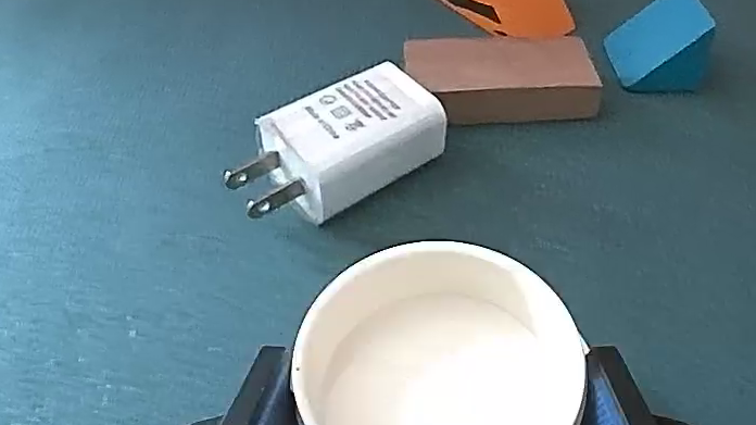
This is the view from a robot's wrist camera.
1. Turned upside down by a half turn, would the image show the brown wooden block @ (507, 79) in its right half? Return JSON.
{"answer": "no"}
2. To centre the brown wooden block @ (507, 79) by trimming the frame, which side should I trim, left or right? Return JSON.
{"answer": "left"}
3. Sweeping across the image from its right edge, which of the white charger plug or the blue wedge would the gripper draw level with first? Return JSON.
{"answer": "the blue wedge"}
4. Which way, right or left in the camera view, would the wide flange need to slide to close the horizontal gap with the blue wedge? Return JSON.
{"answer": "right"}
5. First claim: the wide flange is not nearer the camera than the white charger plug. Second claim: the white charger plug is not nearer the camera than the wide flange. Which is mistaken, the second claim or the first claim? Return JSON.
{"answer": "the first claim"}
